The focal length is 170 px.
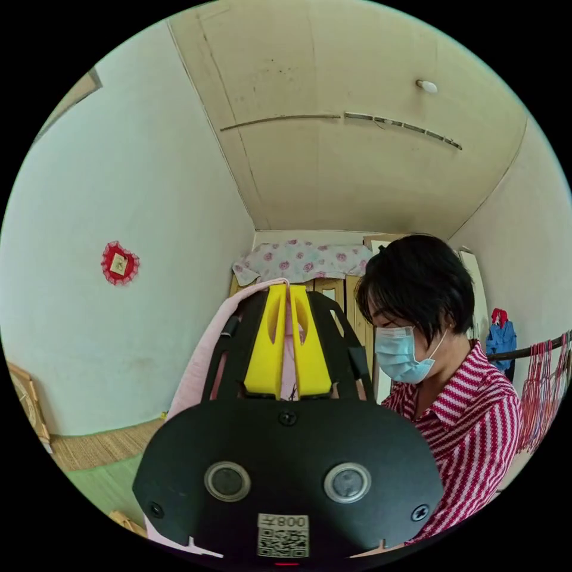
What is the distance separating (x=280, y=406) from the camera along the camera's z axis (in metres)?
0.05

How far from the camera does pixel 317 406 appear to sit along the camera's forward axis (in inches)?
1.96

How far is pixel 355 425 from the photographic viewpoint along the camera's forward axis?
0.143 feet

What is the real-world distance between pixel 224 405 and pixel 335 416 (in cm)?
3.9

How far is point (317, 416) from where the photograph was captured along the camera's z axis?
4.7 cm

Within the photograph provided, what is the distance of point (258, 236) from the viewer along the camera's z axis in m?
1.95

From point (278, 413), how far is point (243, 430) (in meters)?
0.01

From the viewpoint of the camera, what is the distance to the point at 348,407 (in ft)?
0.16

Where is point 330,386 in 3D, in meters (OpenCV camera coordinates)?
(0.018, 0.039, 0.062)

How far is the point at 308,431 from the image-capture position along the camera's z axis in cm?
4.3

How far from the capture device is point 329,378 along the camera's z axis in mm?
65

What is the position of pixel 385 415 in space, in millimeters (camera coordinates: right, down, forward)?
(35, 45, 44)

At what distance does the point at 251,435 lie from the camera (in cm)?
4.2

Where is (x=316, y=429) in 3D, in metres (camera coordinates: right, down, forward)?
(0.009, 0.045, 0.043)
